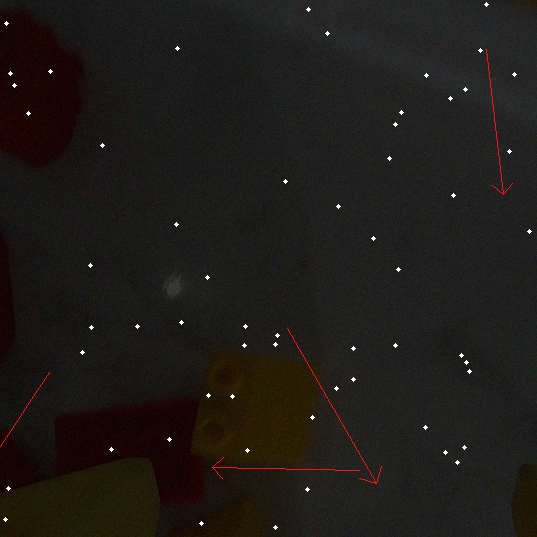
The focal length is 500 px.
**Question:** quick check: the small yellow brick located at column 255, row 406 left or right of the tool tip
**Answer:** left

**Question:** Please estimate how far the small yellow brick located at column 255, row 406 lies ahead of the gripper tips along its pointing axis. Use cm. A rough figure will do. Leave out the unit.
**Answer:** 5

